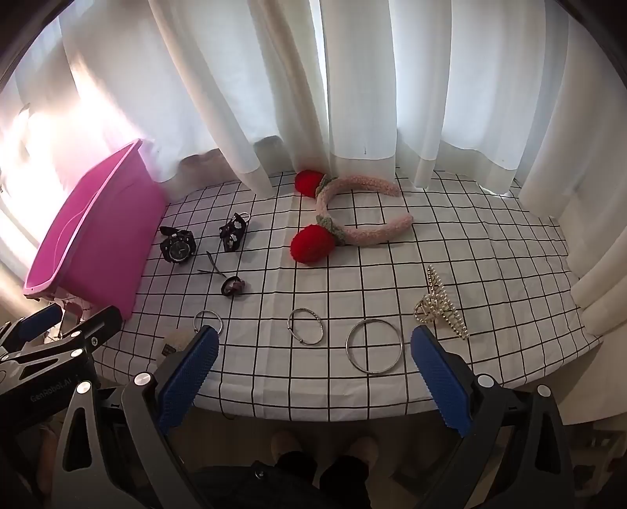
What distance is the spot at pixel [221, 451] from the camera at? (Unit: cm) Use a full sentence.
The camera sees the spot at pixel [221, 451] at a depth of 80.1 cm.
For this image, determine the depth of the spot at pixel [275, 286]. (Unit: cm) Use a full sentence.
The estimated depth of the spot at pixel [275, 286] from the camera is 34.5 cm.
Does the spot at pixel [455, 104] or the spot at pixel [438, 369] sit farther from the camera? Use a full sentence.
In this photo, of the spot at pixel [455, 104] and the spot at pixel [438, 369], the more distant one is the spot at pixel [455, 104].
